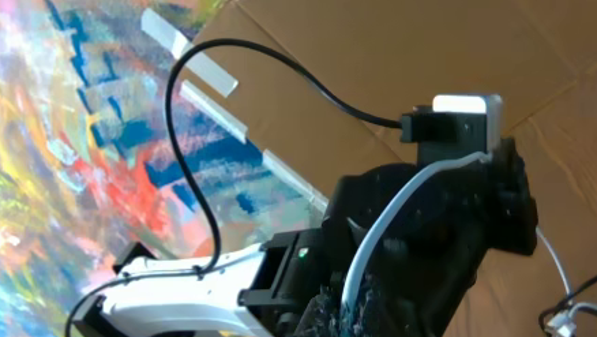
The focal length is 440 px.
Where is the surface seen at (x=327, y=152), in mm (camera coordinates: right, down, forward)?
(68, -37, 999)

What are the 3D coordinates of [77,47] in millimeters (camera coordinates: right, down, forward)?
(-463, -255, 959)

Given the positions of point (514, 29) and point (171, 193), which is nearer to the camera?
point (514, 29)

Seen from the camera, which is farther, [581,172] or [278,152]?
[278,152]

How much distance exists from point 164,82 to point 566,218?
81.4cm

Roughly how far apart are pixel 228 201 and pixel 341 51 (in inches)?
18.62

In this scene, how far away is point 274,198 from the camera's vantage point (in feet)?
3.584

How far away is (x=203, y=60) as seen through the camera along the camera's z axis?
933 millimetres

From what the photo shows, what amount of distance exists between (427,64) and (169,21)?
52.4 cm

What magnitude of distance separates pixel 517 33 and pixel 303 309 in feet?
2.465

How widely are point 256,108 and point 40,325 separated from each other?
3.403ft

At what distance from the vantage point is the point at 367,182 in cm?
26.2

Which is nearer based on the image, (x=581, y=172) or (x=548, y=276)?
(x=548, y=276)

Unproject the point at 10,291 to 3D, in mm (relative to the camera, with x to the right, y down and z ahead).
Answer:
(-839, 359, 1355)

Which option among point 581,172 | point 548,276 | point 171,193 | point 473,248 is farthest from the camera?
point 171,193

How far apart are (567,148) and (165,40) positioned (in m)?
0.800

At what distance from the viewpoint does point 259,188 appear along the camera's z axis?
1085 millimetres

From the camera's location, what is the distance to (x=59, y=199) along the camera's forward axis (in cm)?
117.2

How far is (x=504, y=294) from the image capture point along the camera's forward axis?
0.649 meters

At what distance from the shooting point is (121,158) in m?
1.086

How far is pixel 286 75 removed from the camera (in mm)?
923

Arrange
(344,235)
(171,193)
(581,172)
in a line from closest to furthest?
1. (344,235)
2. (581,172)
3. (171,193)

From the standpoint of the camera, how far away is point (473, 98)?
11.47 inches
